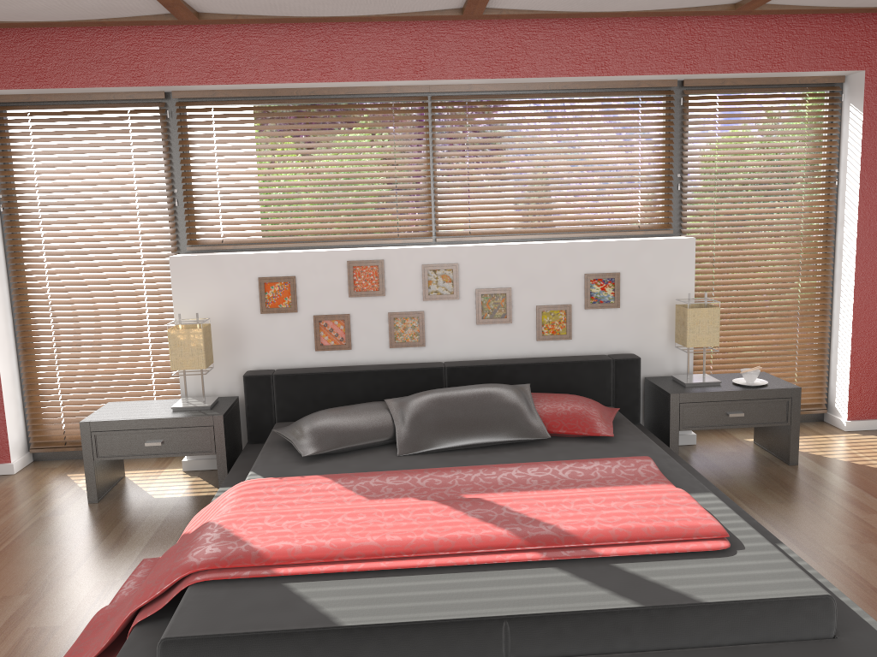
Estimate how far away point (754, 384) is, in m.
4.08
